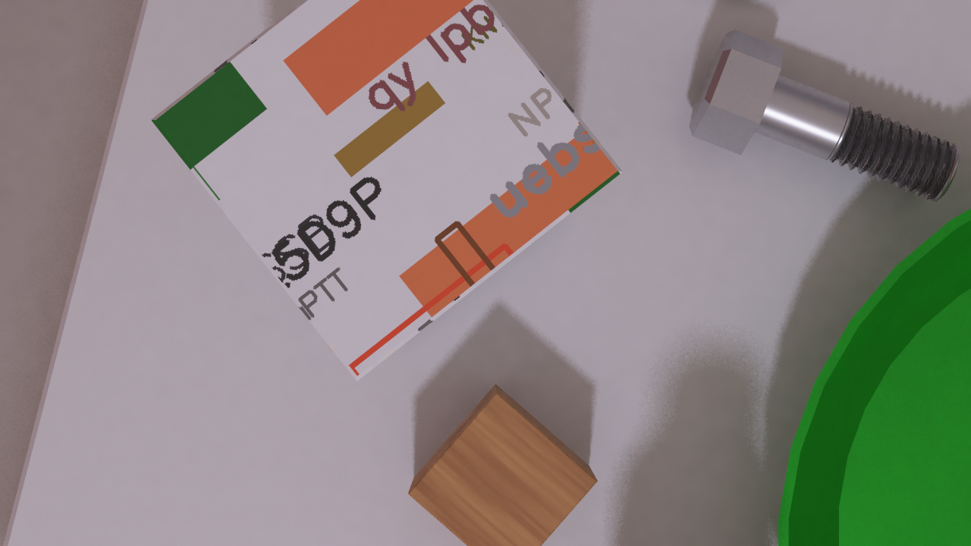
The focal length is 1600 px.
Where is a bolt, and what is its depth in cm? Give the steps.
Pixel: (812, 120)
Endpoints: (704, 79), (954, 177)
Size in the image = √((954 − 704)² + (177 − 79)²) = 269 px
True size ≈ 8.3 cm
Depth = focal length × true size ÷ size in the image = 1600 × 8.3 ÷ 269 = 49.4 cm
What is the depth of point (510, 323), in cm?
51.6
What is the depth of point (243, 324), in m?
0.516
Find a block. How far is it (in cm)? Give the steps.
Pixel: (501, 477)
Endpoints: (449, 437), (554, 529)
Size in the image = √((554 − 449)² + (529 − 437)²) = 140 px
True size ≈ 4.2 cm
Depth = focal length × true size ÷ size in the image = 1600 × 4.2 ÷ 140 = 48.0 cm
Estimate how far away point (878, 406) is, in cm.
51.2
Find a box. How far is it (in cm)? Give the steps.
Pixel: (385, 159)
Endpoints: (254, 250), (519, 41)
Size in the image = √((519 − 254)² + (250 − 41)²) = 337 px
True size ≈ 6.8 cm
Depth = focal length × true size ÷ size in the image = 1600 × 6.8 ÷ 337 = 32.3 cm
